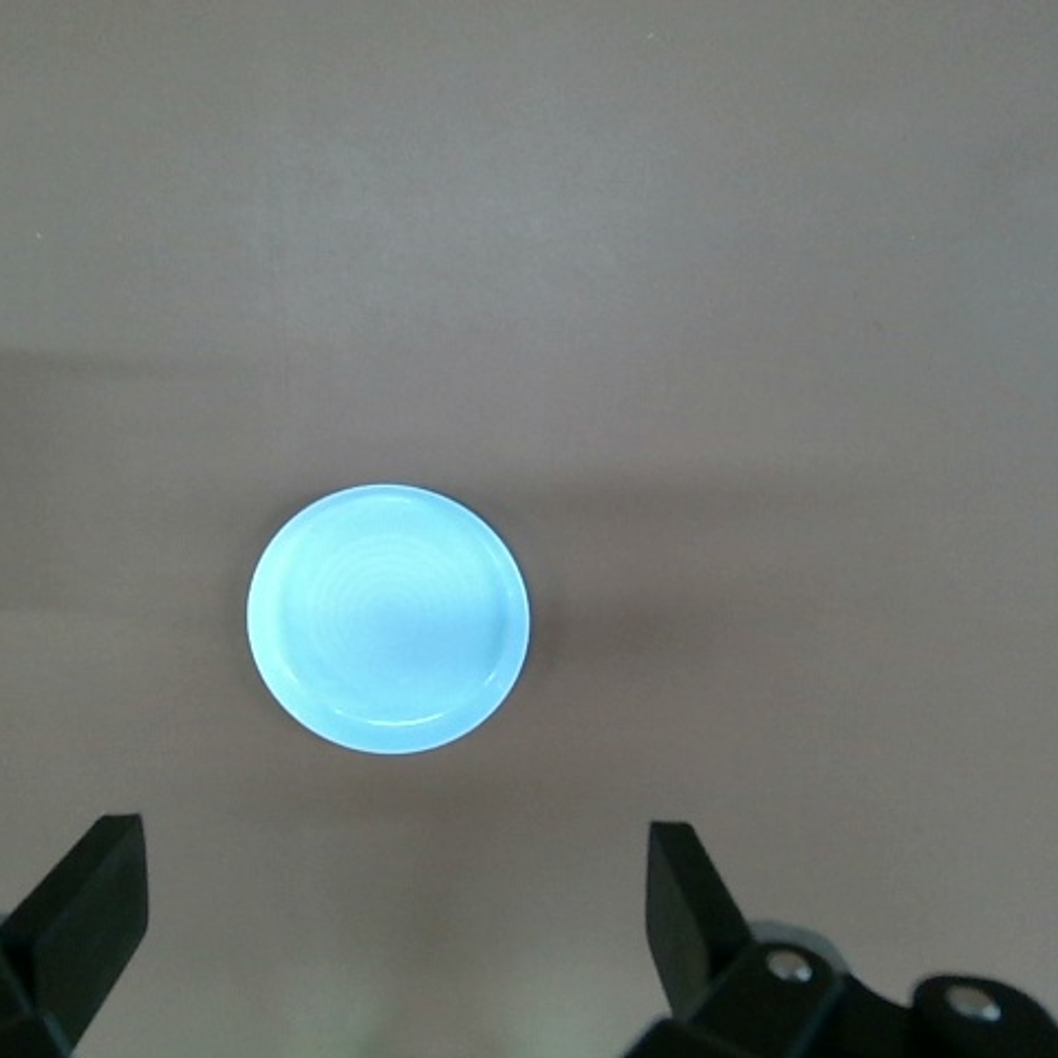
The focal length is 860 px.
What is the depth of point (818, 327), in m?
0.53
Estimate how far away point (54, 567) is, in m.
0.57
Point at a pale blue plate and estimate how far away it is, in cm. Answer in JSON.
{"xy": [391, 605], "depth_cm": 57.3}
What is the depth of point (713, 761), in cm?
59.4
